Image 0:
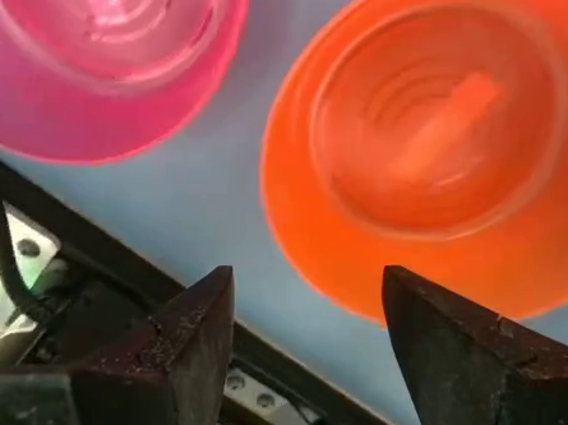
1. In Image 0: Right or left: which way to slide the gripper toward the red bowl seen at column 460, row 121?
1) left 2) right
2
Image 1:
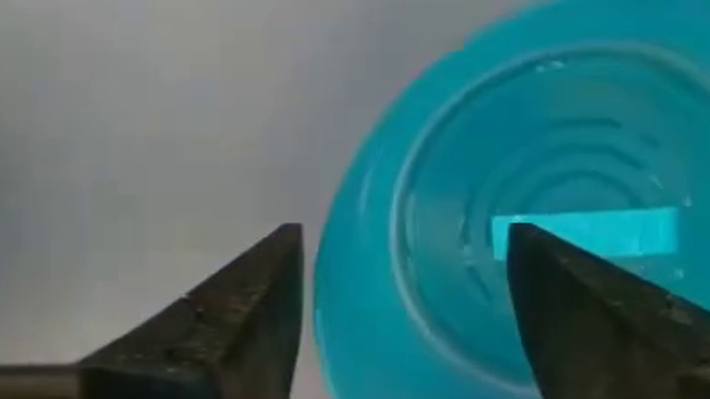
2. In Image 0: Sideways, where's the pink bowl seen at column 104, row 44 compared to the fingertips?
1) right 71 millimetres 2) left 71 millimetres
2
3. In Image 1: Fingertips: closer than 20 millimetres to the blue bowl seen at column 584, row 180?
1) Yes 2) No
2
